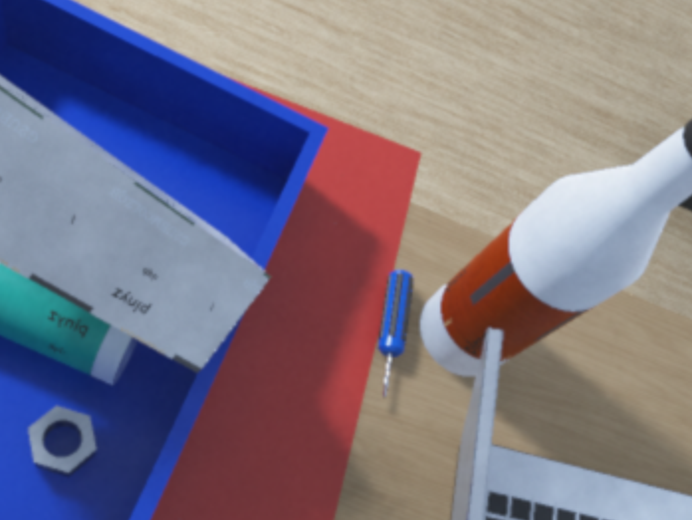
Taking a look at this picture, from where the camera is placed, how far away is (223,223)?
0.63m

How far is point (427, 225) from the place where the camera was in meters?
0.69

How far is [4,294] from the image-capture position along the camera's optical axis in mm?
505

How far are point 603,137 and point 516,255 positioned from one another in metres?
1.46

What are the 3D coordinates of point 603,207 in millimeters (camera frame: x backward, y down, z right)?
(-454, -28, 141)

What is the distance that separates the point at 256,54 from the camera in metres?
1.68

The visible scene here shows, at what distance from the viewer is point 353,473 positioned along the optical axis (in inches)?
22.90

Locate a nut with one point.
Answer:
(52, 423)

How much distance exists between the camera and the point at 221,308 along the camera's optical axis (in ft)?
1.56

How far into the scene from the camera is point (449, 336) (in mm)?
605

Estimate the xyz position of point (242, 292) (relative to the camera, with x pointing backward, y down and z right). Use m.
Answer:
(-0.480, 0.020, -0.061)

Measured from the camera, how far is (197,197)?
63.1cm
